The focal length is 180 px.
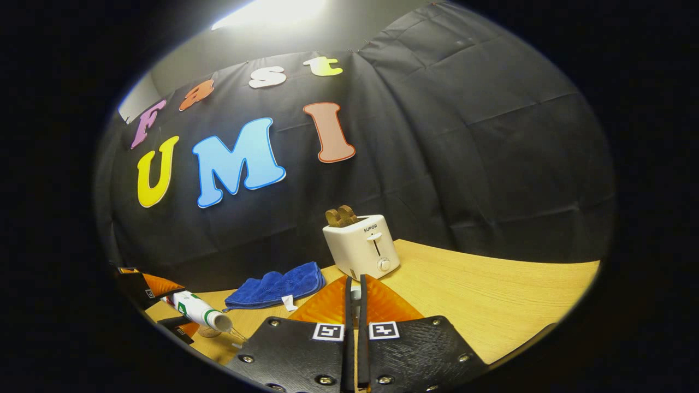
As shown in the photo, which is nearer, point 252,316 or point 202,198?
point 252,316

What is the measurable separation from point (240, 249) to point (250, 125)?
20.66 inches

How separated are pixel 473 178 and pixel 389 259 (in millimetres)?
358

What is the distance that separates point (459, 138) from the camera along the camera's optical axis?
1.423ft

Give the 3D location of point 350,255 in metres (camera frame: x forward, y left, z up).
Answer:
(0.360, 0.002, -0.134)

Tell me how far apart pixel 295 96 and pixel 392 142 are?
505 millimetres

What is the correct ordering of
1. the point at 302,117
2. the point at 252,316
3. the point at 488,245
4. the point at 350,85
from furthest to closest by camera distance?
the point at 350,85
the point at 302,117
the point at 488,245
the point at 252,316

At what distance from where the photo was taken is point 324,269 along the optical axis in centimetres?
53.4

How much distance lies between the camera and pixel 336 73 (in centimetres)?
75.5

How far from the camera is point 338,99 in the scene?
2.334ft

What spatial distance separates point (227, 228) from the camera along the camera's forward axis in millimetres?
466

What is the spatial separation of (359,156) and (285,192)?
1.076 feet

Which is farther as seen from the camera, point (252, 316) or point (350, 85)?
point (350, 85)

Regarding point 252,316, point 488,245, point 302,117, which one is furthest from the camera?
point 302,117

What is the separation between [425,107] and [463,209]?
424 mm

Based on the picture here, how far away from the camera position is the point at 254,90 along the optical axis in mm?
570

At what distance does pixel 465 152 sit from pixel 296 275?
2.109 ft

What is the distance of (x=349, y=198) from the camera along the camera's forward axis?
643 mm

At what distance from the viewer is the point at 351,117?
0.71 meters

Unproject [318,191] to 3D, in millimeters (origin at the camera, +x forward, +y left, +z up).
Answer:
(603, 116, 36)

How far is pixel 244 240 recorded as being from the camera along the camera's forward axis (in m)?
0.48

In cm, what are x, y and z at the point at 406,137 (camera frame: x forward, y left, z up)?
(60.6, -20.9, 27.3)
